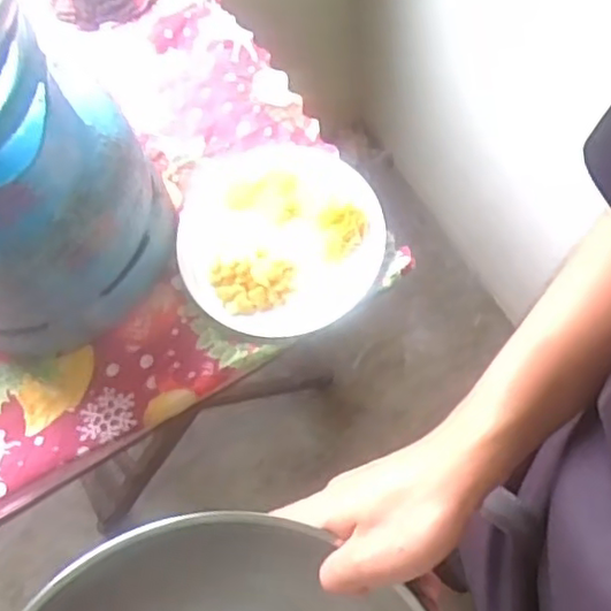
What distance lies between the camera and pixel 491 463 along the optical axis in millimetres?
330

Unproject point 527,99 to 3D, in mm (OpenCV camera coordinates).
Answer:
(289, -268, 931)

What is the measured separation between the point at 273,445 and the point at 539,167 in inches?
24.44

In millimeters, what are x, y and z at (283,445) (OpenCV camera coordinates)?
(-37, 239, 1234)

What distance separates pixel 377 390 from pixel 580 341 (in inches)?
38.53

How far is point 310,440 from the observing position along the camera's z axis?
124.1 centimetres

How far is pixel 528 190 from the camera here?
107.9cm

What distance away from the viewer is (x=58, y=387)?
72.6 cm

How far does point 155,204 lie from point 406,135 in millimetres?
823

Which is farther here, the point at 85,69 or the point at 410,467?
the point at 85,69

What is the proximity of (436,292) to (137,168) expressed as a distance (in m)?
0.92

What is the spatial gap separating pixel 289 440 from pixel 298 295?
0.57 meters

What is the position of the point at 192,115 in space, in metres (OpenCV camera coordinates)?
(-0.131, -0.221, 0.847)

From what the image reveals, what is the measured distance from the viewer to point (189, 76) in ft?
2.82

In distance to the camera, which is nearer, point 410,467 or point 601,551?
point 601,551

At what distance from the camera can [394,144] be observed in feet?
4.85

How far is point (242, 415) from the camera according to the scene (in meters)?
1.28

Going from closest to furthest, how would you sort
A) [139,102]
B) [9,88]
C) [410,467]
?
[410,467] < [9,88] < [139,102]

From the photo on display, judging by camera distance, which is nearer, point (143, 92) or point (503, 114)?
point (143, 92)

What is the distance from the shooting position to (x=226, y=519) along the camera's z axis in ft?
1.18

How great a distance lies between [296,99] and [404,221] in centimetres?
74.0

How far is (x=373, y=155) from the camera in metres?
1.52

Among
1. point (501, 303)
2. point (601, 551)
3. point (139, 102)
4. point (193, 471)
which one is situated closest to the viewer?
point (601, 551)
